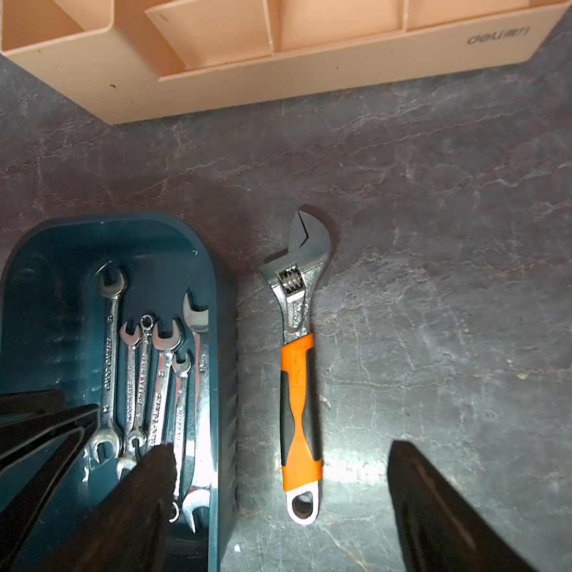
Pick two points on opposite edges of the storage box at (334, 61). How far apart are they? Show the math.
Actual size ≈ 33.1 cm
Endpoints: (15, 61), (519, 61)
Size in the image = 519 - 15 = 504 px
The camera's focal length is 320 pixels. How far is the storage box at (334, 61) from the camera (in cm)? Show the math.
Distance from the camera = focal length * actual size / size in the image = 320 * 33.1 / 504 = 21.0 cm
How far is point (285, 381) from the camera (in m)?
0.227
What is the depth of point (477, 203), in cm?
21.8
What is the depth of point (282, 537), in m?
0.235
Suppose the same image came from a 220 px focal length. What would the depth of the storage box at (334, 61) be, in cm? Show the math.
Distance from the camera = focal length * actual size / size in the image = 220 * 33.1 / 504 = 14.4 cm
